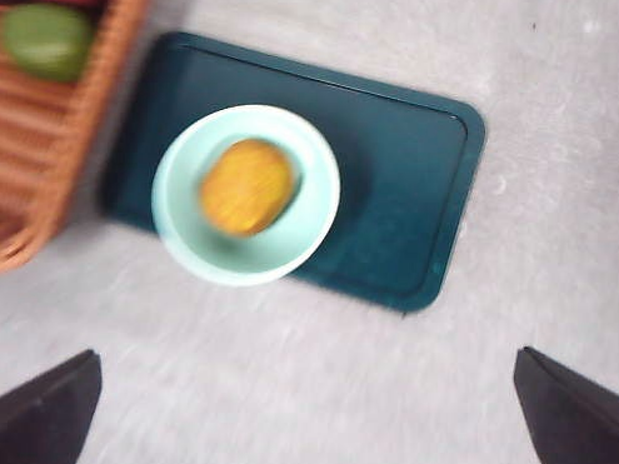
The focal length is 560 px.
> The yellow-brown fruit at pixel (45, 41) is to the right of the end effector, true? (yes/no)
No.
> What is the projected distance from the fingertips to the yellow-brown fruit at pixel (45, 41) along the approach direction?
0.319 metres.
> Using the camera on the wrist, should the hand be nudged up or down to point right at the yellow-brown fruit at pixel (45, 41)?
Up.
